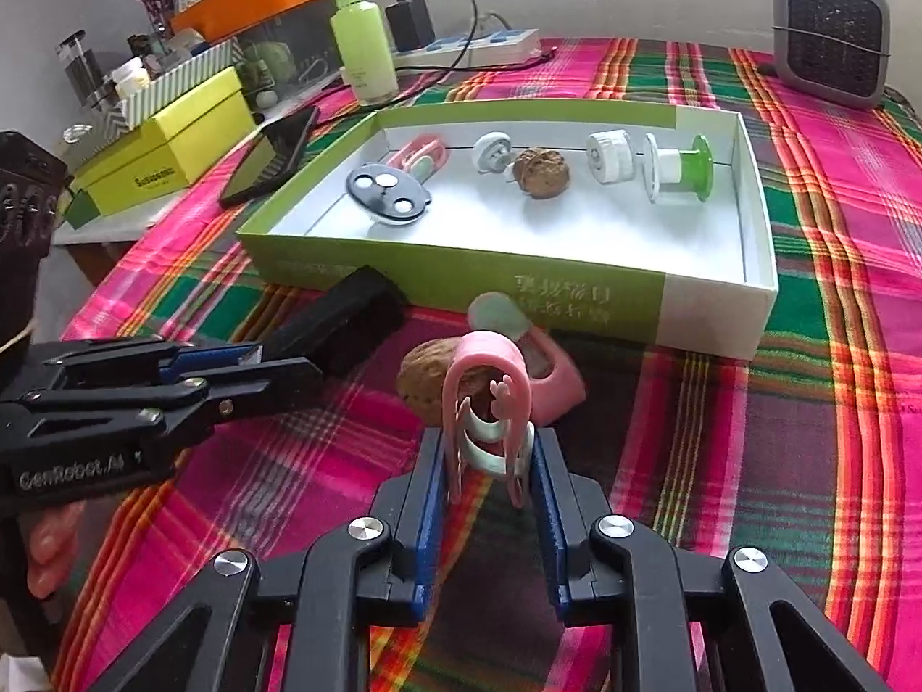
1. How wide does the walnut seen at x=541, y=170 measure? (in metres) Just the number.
0.029
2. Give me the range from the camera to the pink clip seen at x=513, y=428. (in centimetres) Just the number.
11.1
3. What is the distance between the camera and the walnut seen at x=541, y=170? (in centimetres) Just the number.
21.3
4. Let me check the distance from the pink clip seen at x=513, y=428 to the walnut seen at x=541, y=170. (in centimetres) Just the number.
14.8
